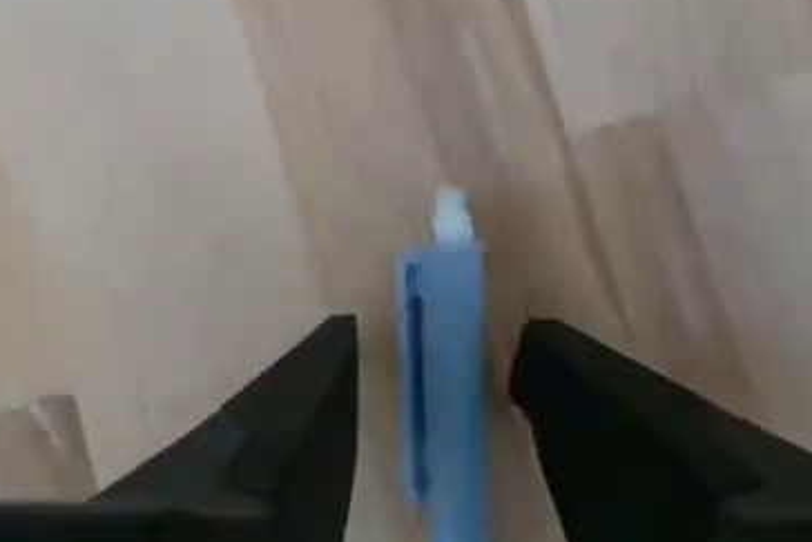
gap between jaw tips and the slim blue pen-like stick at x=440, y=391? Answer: Approximately 0.3in.
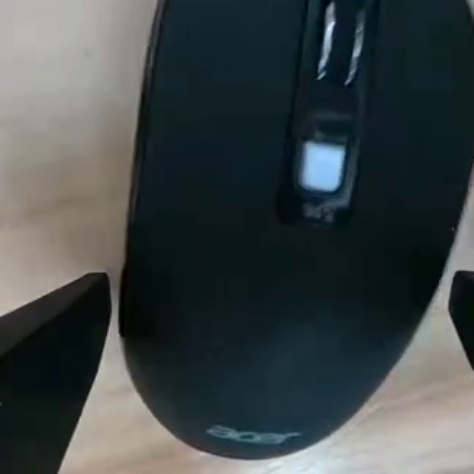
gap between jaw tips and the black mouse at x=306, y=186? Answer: Approximately 1.3in.
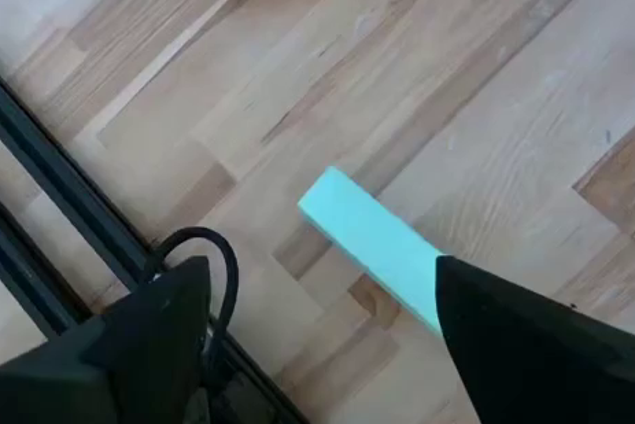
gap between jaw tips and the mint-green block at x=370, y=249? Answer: Approximately 3.9in.
